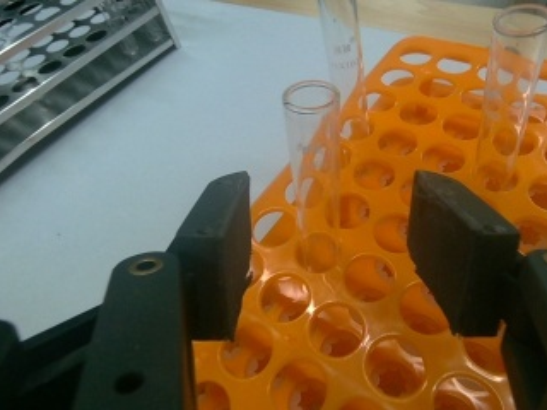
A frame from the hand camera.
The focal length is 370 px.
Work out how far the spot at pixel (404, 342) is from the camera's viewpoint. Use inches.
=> 4.7 inches
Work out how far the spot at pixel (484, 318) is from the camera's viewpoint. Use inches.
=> 3.0 inches
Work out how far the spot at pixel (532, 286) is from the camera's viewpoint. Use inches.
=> 2.5 inches
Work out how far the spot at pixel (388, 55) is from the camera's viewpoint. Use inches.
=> 8.4 inches
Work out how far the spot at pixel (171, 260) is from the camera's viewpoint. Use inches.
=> 2.9 inches
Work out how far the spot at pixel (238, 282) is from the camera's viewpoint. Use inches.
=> 3.4 inches
